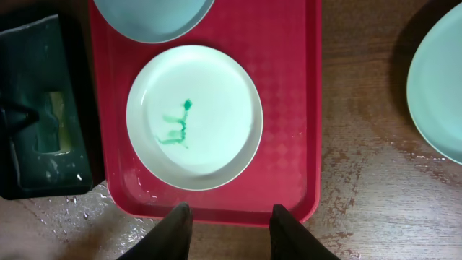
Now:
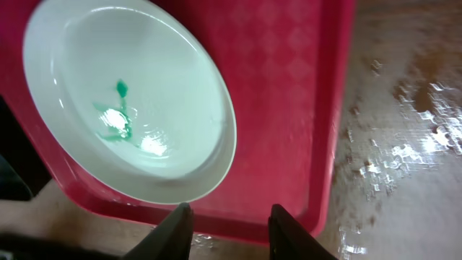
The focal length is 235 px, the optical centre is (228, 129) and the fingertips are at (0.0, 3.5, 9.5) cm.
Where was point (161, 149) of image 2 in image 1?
[202, 149]
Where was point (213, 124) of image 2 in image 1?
[244, 128]
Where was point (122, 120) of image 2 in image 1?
[180, 127]
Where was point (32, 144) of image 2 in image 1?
[103, 151]
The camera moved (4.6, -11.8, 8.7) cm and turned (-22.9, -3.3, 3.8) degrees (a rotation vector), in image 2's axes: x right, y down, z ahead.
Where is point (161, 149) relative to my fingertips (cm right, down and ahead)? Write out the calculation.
Same point in image 1: (202, 149)
Lens distortion: small
Without the rotation = (202, 149) rotated by (22.9, 3.3, -3.8) degrees = (213, 54)
Disparity in y = 54 - 149 = -95 px
Pixels from centre = 54 - 129 = -75 px
Depth = (focal length * move down - pixels from centre * move ahead) / disparity = (235 * (-11.8) - (-75) * 8.7) / (-95) = (-2773 - (-652.5)) / (-95) = -2120.5 / (-95) = 22.3 cm
Right of the camera = (x - centre x) * depth / focal length = (161 - 228) * 22.3 / 235 = -6.4 cm
Down from the camera = (y - centre y) * depth / focal length = (149 - 129) * 22.3 / 235 = 1.9 cm
From the fingertips = (right, down, depth) - fingertips = (-6.4, 1.9, 22.3) - (0.0, 3.5, 9.5) = (-6.4, -1.6, 12.8) cm
Between the fingers? no
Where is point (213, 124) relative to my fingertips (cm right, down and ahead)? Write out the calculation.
Same point in image 1: (244, 128)
Lens distortion: small
Without the rotation = (244, 128) rotated by (22.9, 3.3, -3.8) degrees = (256, 27)
Disparity in y = 27 - 124 = -97 px
Pixels from centre = 27 - 129 = -102 px
Depth = (focal length * move down - pixels from centre * move ahead) / disparity = (235 * (-11.8) - (-102) * 8.7) / (-97) = (-2773 - (-887.4)) / (-97) = -1885.6 / (-97) = 19.4 cm
Right of the camera = (x - centre x) * depth / focal length = (213 - 228) * 19.4 / 235 = -1.2 cm
Down from the camera = (y - centre y) * depth / focal length = (124 - 129) * 19.4 / 235 = -0.4 cm
From the fingertips = (right, down, depth) - fingertips = (-1.2, -0.4, 19.4) - (0.0, 3.5, 9.5) = (-1.2, -3.9, 9.9) cm
Between the fingers? no
